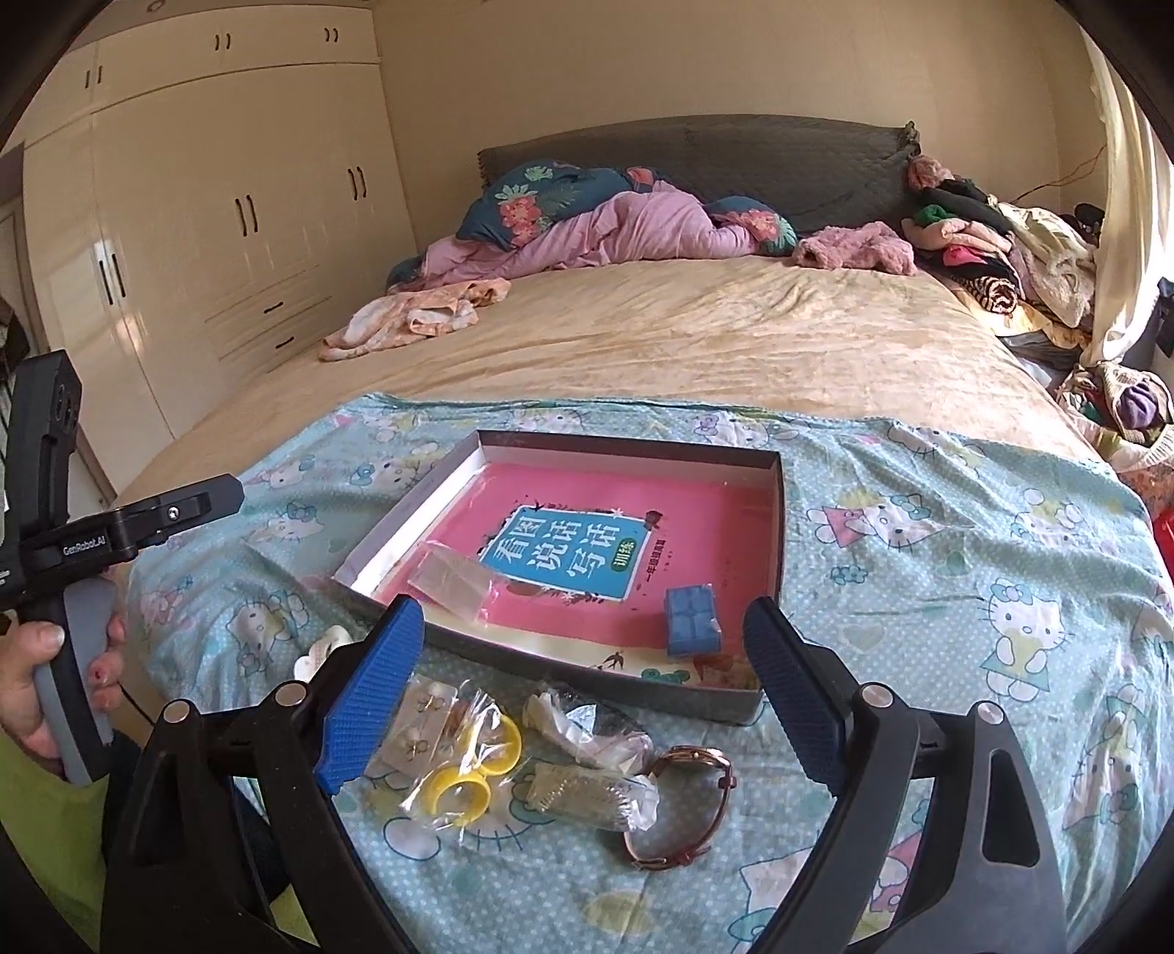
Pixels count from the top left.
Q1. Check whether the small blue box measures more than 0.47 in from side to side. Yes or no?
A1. Yes.

